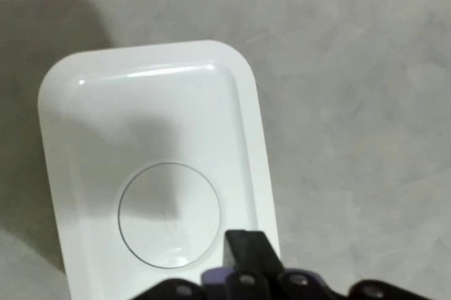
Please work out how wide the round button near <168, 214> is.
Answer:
approx. 4.9 cm
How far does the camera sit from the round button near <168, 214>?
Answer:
approx. 21.2 cm
